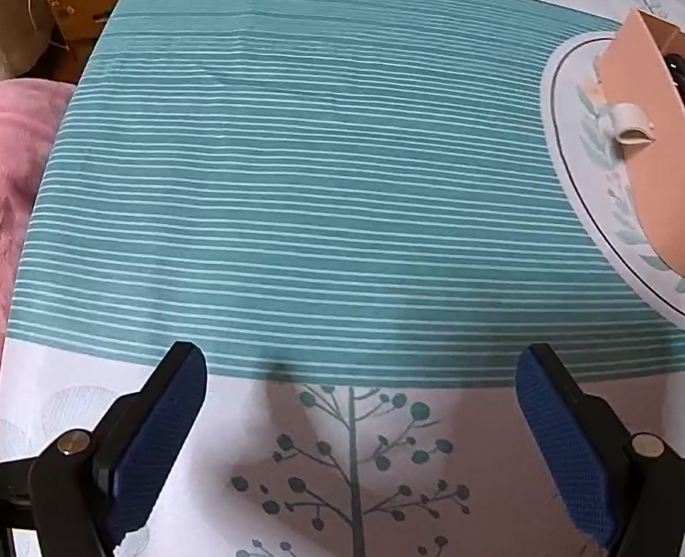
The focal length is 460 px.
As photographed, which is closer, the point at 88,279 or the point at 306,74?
the point at 88,279

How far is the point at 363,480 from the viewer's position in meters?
0.144

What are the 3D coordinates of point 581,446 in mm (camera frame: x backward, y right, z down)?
(-76, 46, 34)

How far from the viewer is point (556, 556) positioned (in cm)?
13.6

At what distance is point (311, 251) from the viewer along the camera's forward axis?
0.554 ft

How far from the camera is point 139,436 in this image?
0.079 m

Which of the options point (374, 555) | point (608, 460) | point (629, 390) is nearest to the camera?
point (608, 460)

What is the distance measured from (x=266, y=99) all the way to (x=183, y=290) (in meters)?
0.091

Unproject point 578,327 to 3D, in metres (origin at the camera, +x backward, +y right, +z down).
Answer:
(-0.166, 0.093, 0.022)

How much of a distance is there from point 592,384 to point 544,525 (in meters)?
0.057

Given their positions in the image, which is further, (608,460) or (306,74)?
(306,74)

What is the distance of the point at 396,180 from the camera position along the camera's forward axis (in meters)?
0.181

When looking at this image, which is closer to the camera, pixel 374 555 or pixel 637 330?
pixel 374 555

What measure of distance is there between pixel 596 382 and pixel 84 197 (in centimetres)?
22.0

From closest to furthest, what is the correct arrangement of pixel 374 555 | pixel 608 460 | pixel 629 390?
pixel 608 460 → pixel 374 555 → pixel 629 390

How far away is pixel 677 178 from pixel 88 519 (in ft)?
0.726

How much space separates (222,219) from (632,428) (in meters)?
0.183

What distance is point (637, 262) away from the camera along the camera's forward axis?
0.581 ft

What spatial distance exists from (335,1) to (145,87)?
11.1cm

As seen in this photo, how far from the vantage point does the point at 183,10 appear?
20.7 centimetres

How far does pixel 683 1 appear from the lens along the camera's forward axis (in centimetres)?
26.9

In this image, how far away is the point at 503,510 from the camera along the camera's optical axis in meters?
0.142

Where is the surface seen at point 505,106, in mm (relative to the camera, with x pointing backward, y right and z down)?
(-199, 78, -81)
